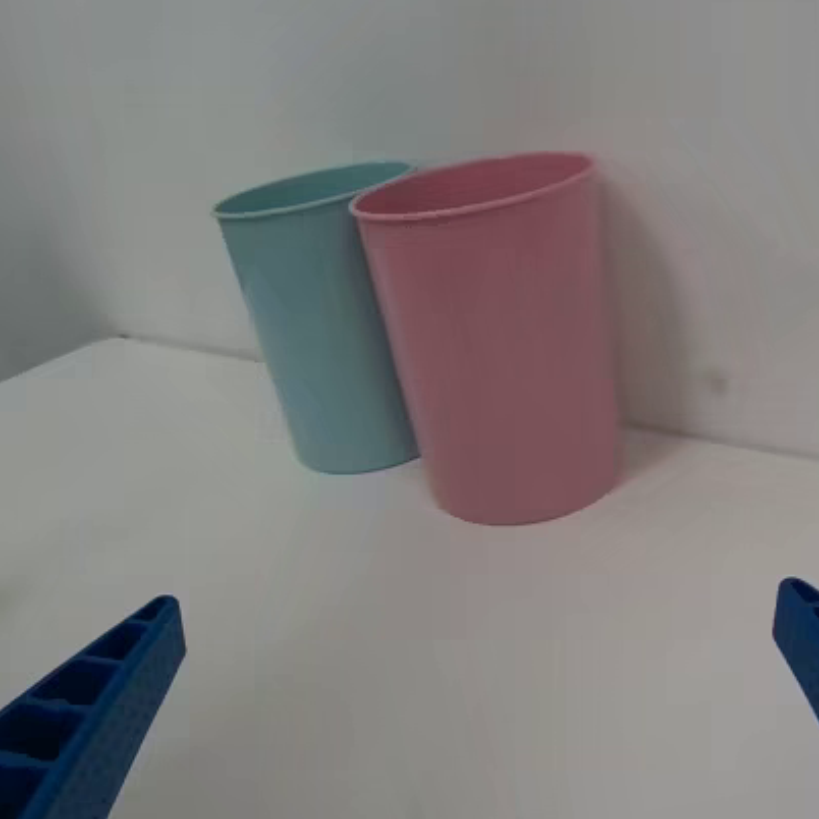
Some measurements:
| the light blue bin at (300,267) depth value | 575 mm |
| the pink bin at (494,304) breadth | 143 mm |
| the pink bin at (494,304) longest visible dimension | 269 mm |
